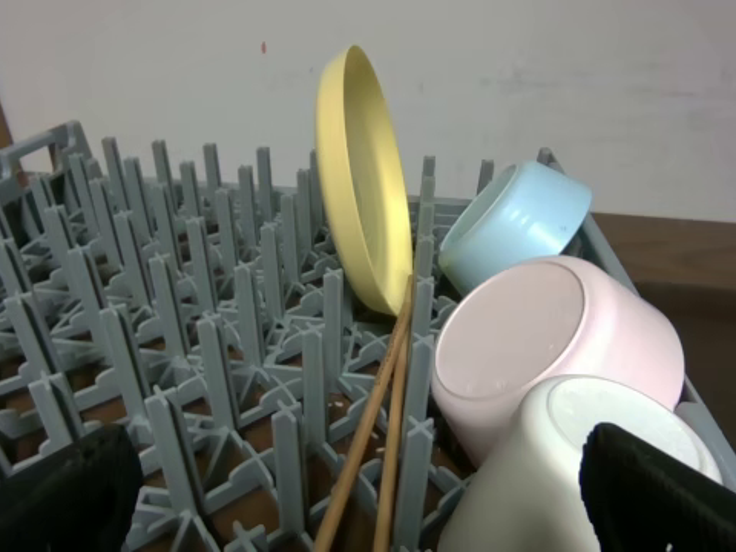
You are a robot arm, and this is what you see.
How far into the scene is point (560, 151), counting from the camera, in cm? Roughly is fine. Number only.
57
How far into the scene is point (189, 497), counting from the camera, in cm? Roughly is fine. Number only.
23
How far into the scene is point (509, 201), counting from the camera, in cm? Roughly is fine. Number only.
31
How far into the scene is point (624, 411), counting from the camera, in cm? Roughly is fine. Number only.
16
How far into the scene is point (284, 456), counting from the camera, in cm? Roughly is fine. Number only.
21
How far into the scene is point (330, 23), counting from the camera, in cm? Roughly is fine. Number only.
53
